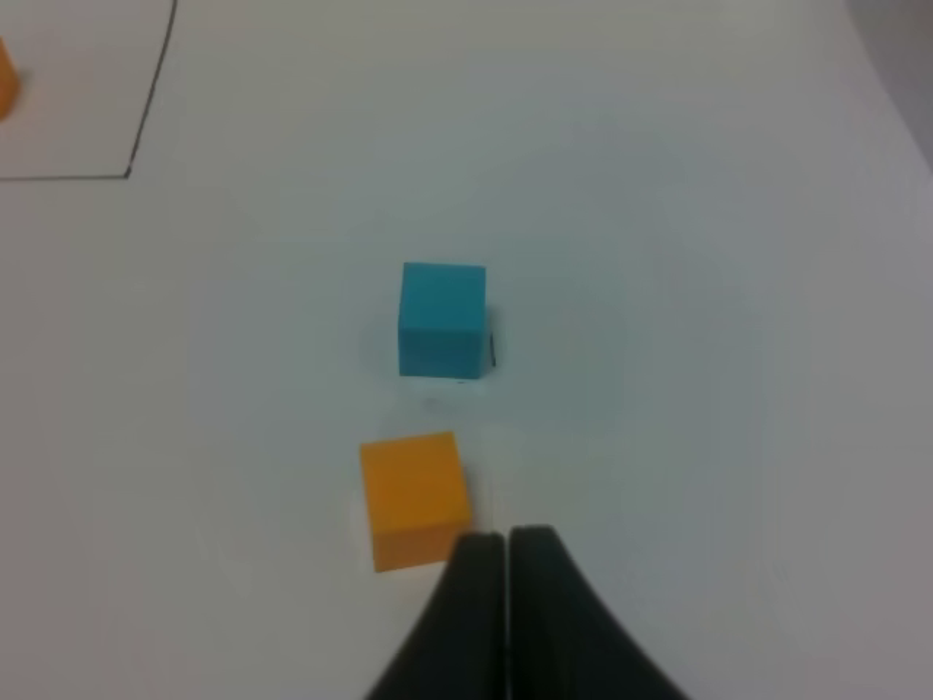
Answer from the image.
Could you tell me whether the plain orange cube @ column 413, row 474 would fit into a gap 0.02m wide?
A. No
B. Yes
A.
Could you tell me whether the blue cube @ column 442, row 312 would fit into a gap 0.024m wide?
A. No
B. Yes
A.
